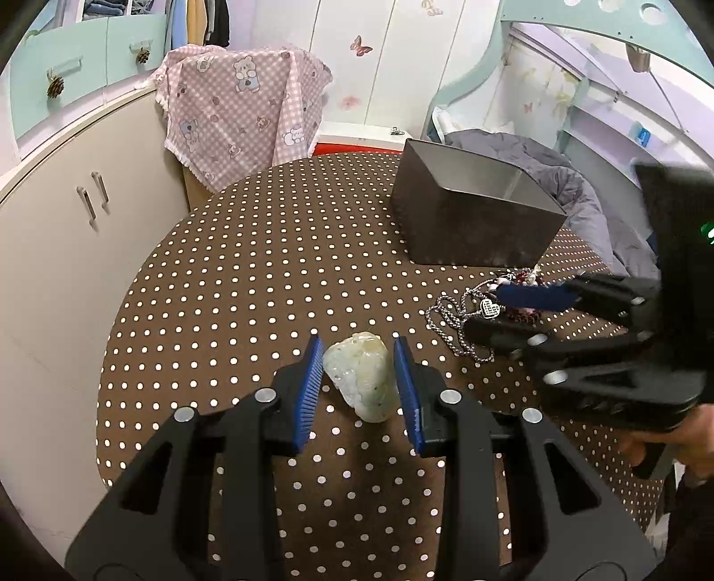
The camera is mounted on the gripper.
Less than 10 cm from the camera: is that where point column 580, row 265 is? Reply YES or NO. NO
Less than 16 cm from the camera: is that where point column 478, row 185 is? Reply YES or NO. NO
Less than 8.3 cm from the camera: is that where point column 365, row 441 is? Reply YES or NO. NO
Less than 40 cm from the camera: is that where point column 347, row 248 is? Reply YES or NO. YES
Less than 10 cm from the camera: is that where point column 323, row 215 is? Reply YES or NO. NO
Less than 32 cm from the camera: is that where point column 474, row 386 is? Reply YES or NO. YES
